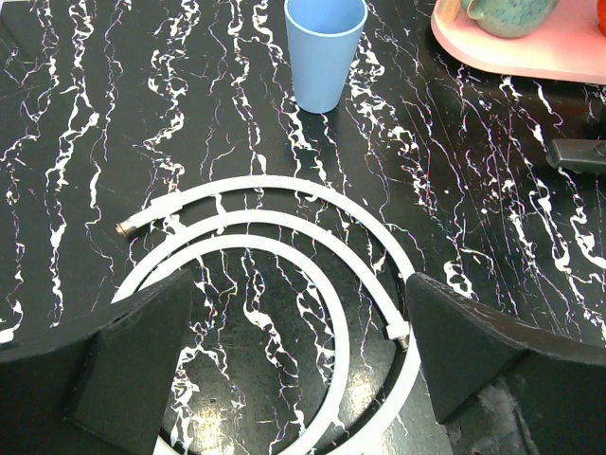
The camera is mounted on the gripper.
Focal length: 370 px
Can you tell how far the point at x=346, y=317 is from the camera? 0.38 m
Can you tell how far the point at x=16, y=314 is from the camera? 0.36 m
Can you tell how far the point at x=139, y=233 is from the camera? 0.41 m
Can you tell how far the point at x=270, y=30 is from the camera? 0.55 m
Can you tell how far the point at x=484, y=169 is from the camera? 0.46 m
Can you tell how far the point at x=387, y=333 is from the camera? 0.37 m
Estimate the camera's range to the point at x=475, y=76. 0.53 m
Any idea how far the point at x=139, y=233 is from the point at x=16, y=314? 0.14 m
